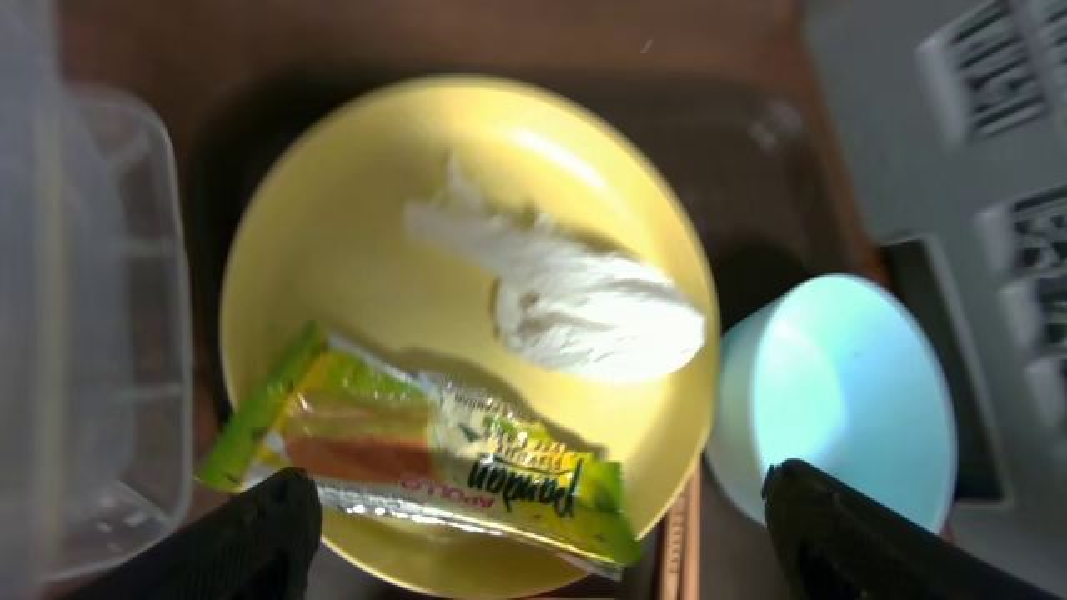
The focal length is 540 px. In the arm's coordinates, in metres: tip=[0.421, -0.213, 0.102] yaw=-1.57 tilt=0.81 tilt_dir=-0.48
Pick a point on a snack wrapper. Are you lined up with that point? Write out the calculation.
Snack wrapper: pixel (417, 449)
Where the gripper would land if lowered straight down: (414, 465)
Gap right in the picture ~ 0.001 m
Gap up in the picture ~ 0.005 m
Picture right, in the arm's axes = (cos(yaw), sin(yaw)) = (cos(-1.57), sin(-1.57)) = (0.001, -1.000)
Picture up, in the arm's axes = (-sin(yaw), cos(yaw)) = (1.000, 0.001)
Move = gap right * picture right + gap up * picture up = 0.001 * (0.001, -1.000) + 0.005 * (1.000, 0.001) = (0.005, -0.001) m
New position = tip + move = (0.421, -0.213) + (0.005, -0.001) = (0.426, -0.214) m
Distance to move = sqrt(0.005**2 + (-0.001)**2) = 0.005 m
Lined up (within 0.02 m)? 0.005 < 0.02, so yes
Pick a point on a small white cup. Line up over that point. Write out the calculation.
Small white cup: pixel (831, 380)
Where the gripper would land if lowered straight down: (414, 465)
Gap right in the picture ~ 0.209 m
Gap up in the picture ~ 0.037 m
Picture right, in the arm's axes = (cos(yaw), sin(yaw)) = (cos(-1.57), sin(-1.57)) = (0.001, -1.000)
Picture up, in the arm's axes = (-sin(yaw), cos(yaw)) = (1.000, 0.001)
Move = gap right * picture right + gap up * picture up = 0.209 * (0.001, -1.000) + 0.037 * (1.000, 0.001) = (0.037, -0.209) m
New position = tip + move = (0.421, -0.213) + (0.037, -0.209) = (0.458, -0.422) m
Distance to move = sqrt(0.037**2 + (-0.209)**2) = 0.212 m
Lined up before the move (within 0.02 m)? 0.212 >= 0.02, so no
